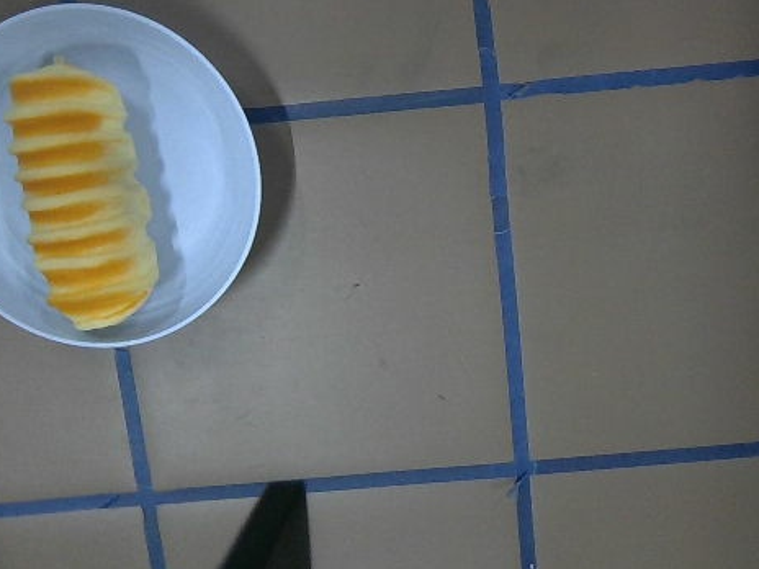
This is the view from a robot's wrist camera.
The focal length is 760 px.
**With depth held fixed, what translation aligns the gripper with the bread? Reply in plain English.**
Depth aside, aligning with the bread needs a move of 23.1 cm left and 3.7 cm up.

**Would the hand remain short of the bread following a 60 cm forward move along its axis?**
No

